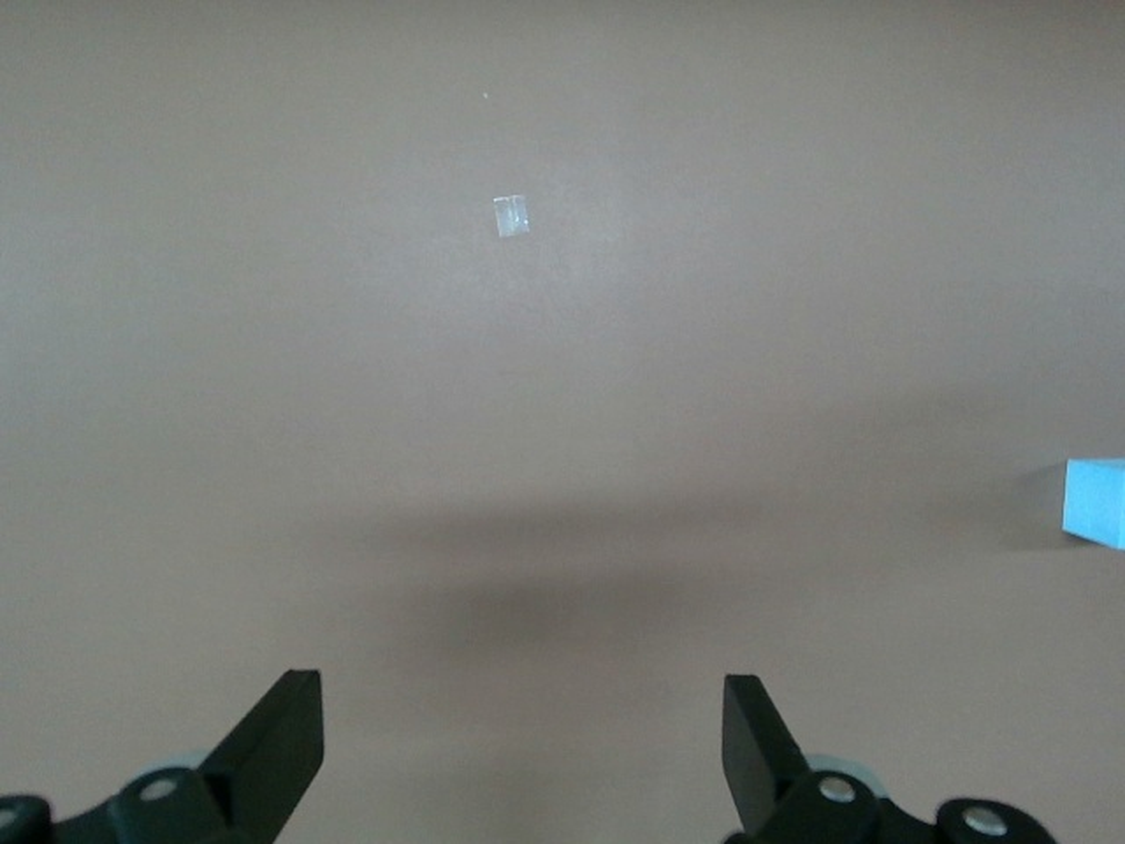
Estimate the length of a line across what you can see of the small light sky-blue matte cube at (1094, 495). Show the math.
True size ≈ 6.6 cm
Opposite edges: (1094, 459), (1094, 540)
Size in the image = 540 − 459 = 81 px
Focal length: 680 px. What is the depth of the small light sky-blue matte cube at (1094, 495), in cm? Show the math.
Depth = focal length × true size ÷ size in the image = 680 × 6.6 ÷ 81 = 55.4 cm
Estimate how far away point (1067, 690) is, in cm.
59.4
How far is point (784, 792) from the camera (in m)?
0.112
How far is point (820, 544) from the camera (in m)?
0.574
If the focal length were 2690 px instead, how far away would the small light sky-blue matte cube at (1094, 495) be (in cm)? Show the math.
Depth = focal length × true size ÷ size in the image = 2690 × 6.6 ÷ 81 = 219.2 cm
